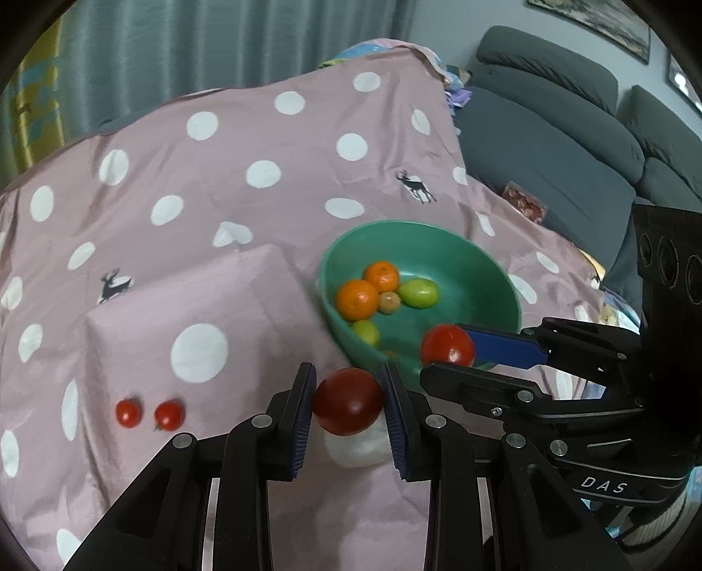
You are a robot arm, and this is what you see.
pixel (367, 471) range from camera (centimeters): 17.5
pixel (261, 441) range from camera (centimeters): 7.0
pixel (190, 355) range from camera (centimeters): 24.9
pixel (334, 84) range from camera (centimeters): 49.3
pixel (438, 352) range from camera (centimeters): 11.9
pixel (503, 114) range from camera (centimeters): 58.0
